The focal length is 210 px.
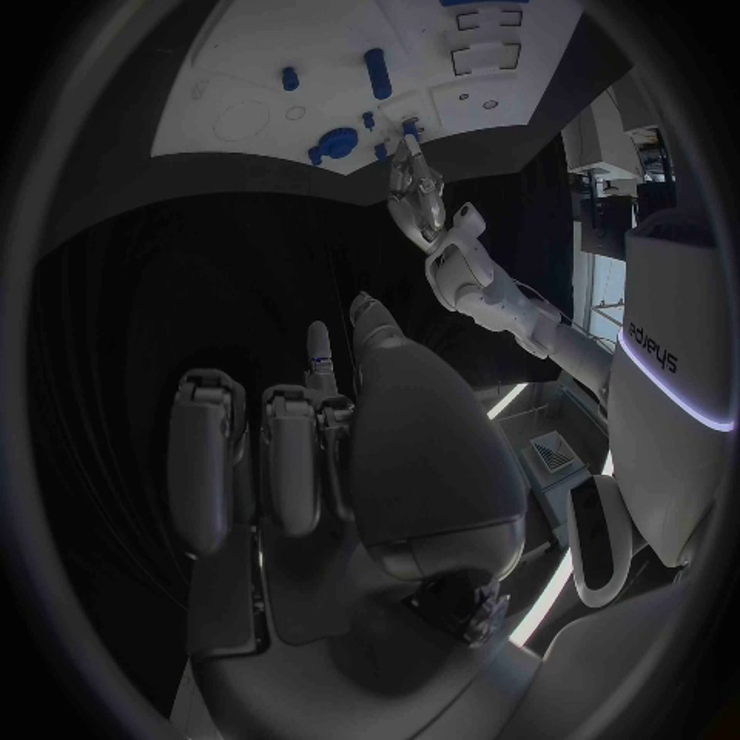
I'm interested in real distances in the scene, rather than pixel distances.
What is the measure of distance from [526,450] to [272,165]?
3.13 m

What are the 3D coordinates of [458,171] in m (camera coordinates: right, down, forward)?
(0.284, -0.482, 0.486)

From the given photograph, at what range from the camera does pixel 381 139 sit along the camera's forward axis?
0.902 feet

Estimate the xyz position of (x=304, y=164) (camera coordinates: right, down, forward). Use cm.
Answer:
(-11.1, -29.6, 29.4)

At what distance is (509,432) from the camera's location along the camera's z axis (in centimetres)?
232.8

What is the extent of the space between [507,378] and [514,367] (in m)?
0.09

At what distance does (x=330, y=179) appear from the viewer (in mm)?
403

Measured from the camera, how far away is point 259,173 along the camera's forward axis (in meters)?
0.26

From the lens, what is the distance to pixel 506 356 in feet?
4.08

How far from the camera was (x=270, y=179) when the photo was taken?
302 millimetres

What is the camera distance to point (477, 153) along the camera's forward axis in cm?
35.4

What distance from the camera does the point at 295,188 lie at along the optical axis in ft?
1.26

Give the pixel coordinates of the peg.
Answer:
(409, 133)
